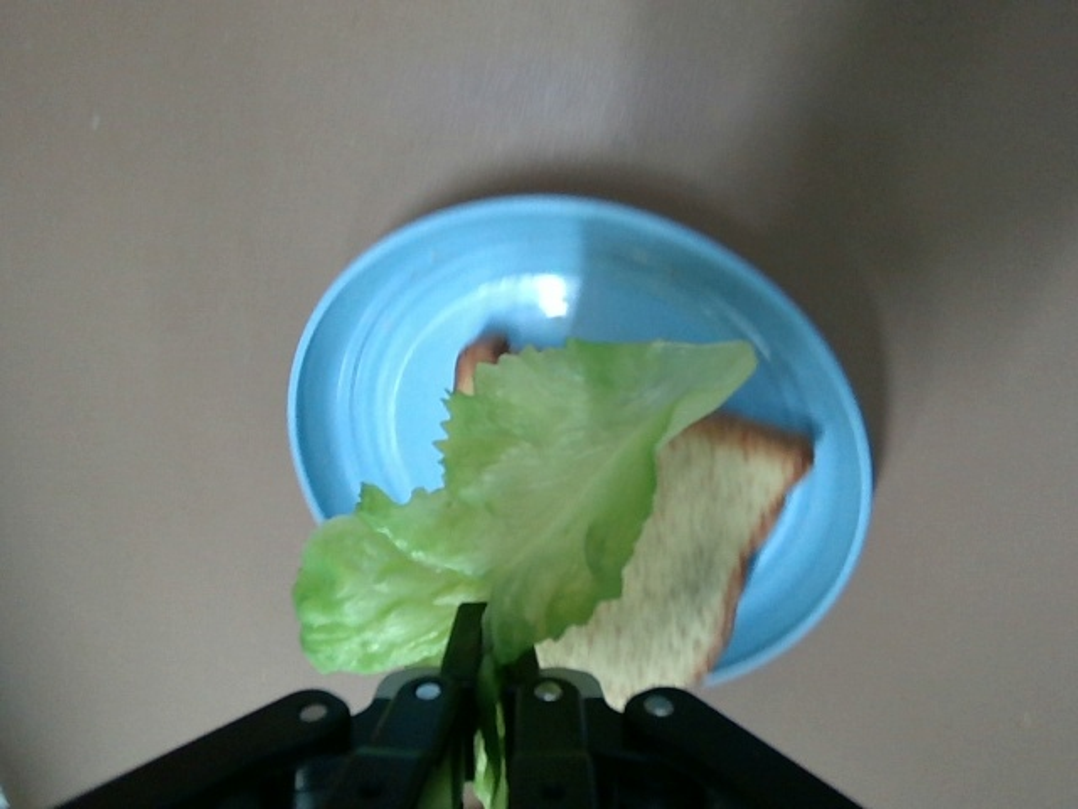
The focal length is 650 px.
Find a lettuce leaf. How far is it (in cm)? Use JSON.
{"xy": [529, 530], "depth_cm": 16.1}
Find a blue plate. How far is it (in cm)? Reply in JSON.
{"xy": [544, 270], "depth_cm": 20.5}
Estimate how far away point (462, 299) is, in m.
0.222
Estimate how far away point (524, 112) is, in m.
0.193
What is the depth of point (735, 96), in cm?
17.7
